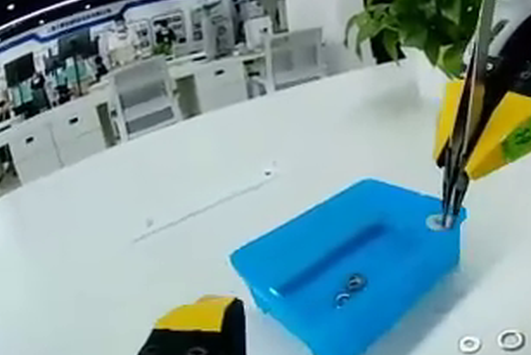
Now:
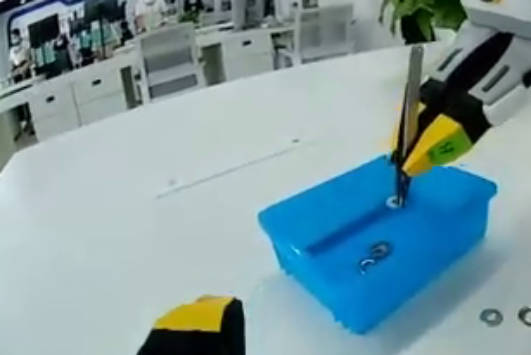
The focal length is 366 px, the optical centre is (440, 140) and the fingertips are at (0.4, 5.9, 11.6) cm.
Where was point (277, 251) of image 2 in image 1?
[252, 292]
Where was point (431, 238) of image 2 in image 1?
[406, 266]
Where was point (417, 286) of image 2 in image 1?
[394, 317]
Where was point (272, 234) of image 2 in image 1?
[245, 275]
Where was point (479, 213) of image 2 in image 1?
[452, 238]
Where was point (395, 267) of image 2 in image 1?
[370, 299]
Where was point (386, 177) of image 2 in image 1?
[359, 207]
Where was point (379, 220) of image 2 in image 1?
[352, 252]
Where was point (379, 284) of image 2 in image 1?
[356, 318]
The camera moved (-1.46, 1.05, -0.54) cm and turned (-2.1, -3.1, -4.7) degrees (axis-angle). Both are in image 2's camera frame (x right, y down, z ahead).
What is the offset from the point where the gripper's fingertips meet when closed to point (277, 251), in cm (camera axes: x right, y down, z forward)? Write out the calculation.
Same point in image 1: (252, 292)
Lens distortion: too large to triangulate
Estimated depth ≈ 25.5 cm
Right of the camera ≈ -12.6 cm
Down from the camera ≈ 8.7 cm
Offset = (right, down, depth) - fingertips = (-12.6, 8.7, 25.5) - (0.4, 5.9, 11.6) = (-13.0, 2.8, 13.9) cm
Between the fingers? no
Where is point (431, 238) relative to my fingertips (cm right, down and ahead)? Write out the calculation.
Same point in image 1: (406, 266)
Lens distortion: too large to triangulate
Estimated depth ≈ 25.2 cm
Right of the camera ≈ -0.6 cm
Down from the camera ≈ 6.9 cm
Offset = (right, down, depth) - fingertips = (-0.6, 6.9, 25.2) - (0.4, 5.9, 11.6) = (-1.0, 1.0, 13.6) cm
Between the fingers? no
